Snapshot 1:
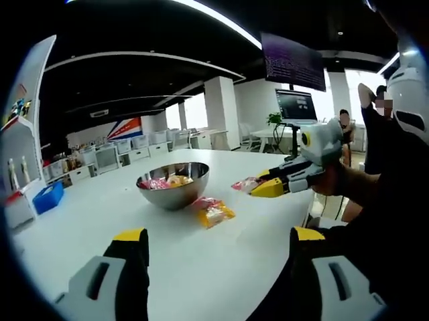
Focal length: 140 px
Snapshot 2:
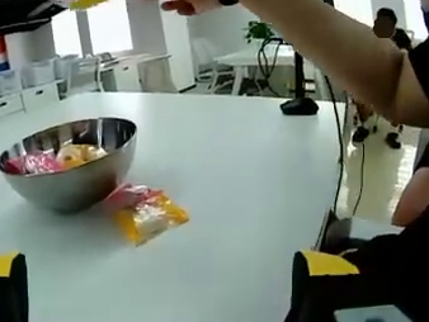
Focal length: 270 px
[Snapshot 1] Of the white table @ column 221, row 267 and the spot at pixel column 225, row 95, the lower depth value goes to the white table @ column 221, row 267.
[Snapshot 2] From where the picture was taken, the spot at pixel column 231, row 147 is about 0.48m away.
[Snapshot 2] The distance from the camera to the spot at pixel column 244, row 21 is 4.37m.
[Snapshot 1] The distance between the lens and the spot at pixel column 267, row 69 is 0.66m.
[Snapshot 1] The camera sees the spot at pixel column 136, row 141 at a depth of 2.17m.
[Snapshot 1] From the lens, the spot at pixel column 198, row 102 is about 5.53m away.
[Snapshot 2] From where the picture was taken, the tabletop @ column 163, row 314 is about 0.19m away.
